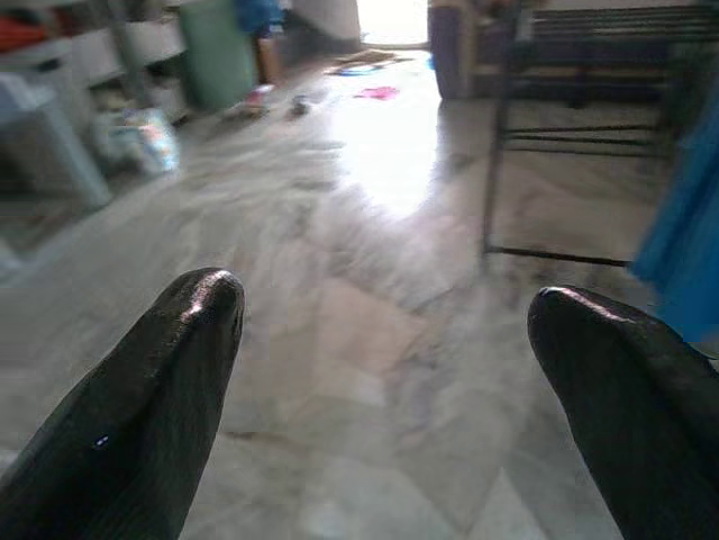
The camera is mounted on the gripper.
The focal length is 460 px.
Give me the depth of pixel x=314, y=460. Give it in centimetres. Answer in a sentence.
Looking through the camera, pixel x=314, y=460 is about 87.6cm away.
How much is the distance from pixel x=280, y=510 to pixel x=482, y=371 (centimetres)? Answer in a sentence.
A straight line from pixel x=280, y=510 to pixel x=482, y=371 would be 48.9cm long.
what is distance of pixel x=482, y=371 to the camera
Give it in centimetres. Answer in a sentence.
The distance from the camera to pixel x=482, y=371 is 99.0cm.
